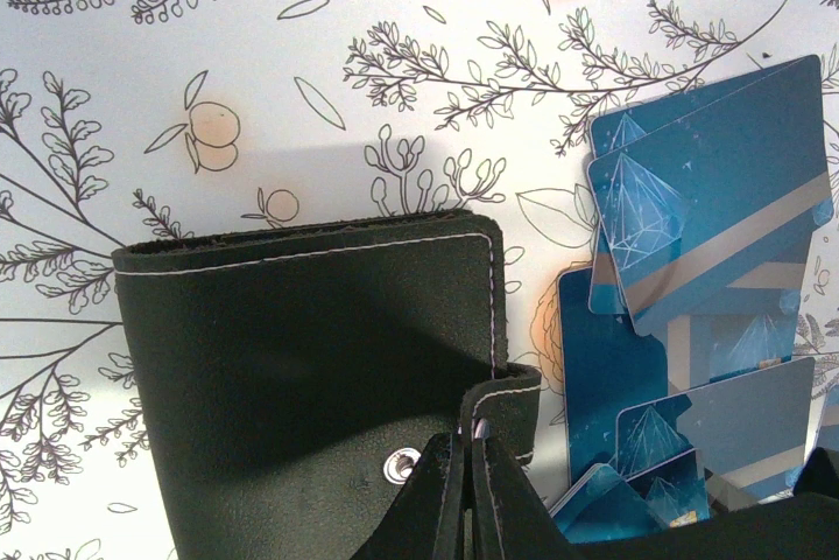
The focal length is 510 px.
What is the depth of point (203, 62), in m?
0.10
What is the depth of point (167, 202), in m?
0.10
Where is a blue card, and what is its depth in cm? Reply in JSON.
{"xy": [710, 191], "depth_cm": 14.7}
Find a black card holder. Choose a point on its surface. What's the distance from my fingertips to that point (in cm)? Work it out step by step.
Where the fingertips would meet: pixel (469, 461), depth ~ 9.5 cm
Black card holder: pixel (315, 333), depth ~ 9.5 cm
Ahead = object depth - fingertip depth = 9.5 - 9.5 = 0.0 cm
Right of the fingertips ~ -2.9 cm
Down from the fingertips ~ -2.4 cm
Straight-line distance = sqrt(ahead**2 + right**2 + down**2) = sqrt(0.0**2 + (-2.9)**2 + (-2.4)**2) = 3.8 cm
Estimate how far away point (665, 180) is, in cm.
14.0
